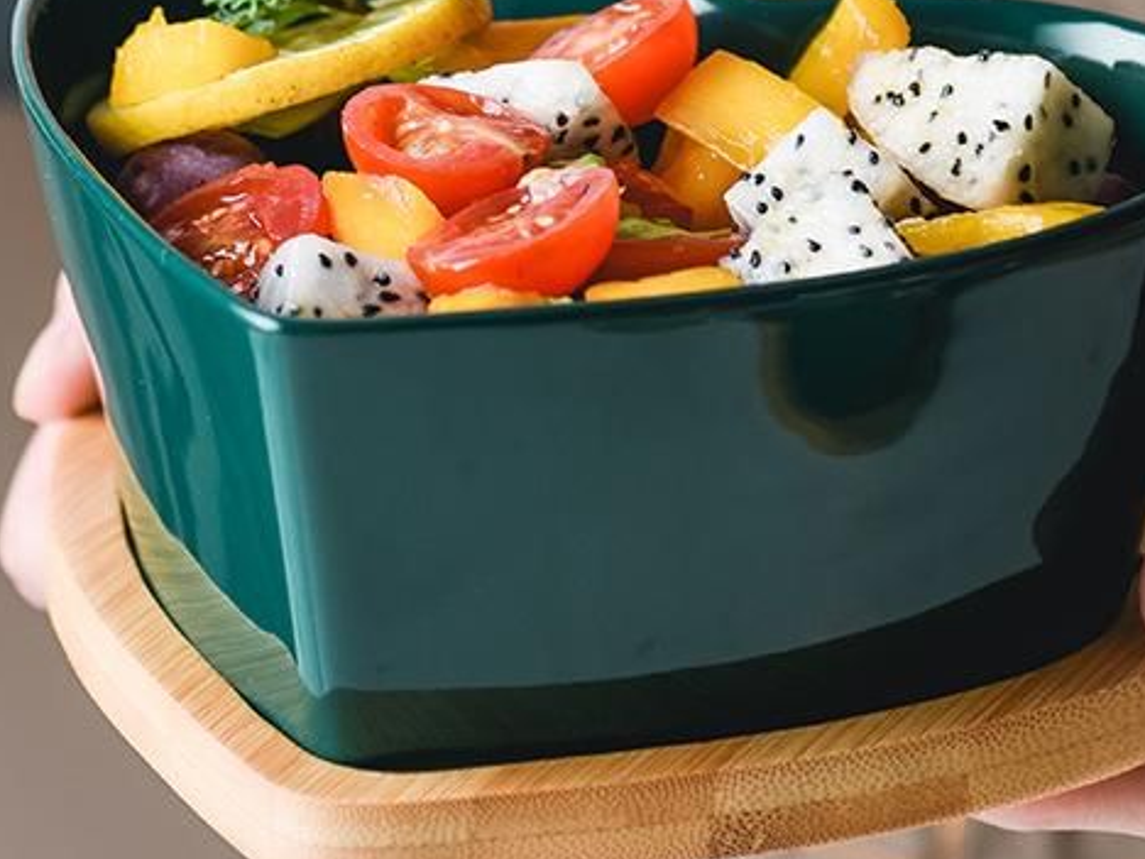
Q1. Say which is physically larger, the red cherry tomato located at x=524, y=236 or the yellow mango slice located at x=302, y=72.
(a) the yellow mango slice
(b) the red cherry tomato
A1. a

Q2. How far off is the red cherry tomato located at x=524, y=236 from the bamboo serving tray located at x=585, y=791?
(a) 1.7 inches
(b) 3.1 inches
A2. b

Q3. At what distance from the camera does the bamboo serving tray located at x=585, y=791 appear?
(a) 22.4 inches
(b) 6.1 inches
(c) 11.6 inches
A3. a

